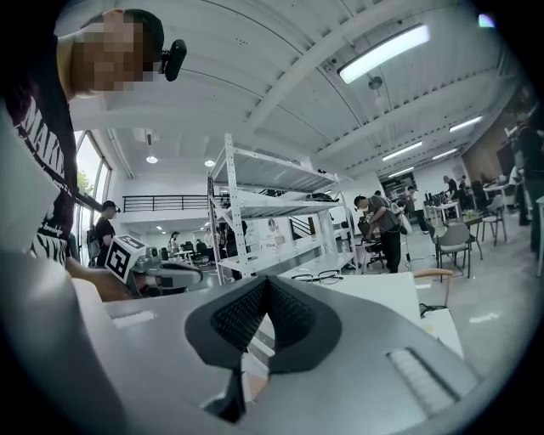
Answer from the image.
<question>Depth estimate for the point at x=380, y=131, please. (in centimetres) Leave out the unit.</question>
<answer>215.0</answer>
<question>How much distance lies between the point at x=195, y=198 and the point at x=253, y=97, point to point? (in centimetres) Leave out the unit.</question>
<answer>631.6</answer>
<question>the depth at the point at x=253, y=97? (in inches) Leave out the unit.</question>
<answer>52.8</answer>
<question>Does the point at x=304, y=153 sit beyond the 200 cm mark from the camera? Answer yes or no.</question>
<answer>yes</answer>
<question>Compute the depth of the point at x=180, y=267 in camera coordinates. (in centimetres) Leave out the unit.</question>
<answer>22.3</answer>
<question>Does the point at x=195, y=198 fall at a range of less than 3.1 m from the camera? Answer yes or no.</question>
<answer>no</answer>
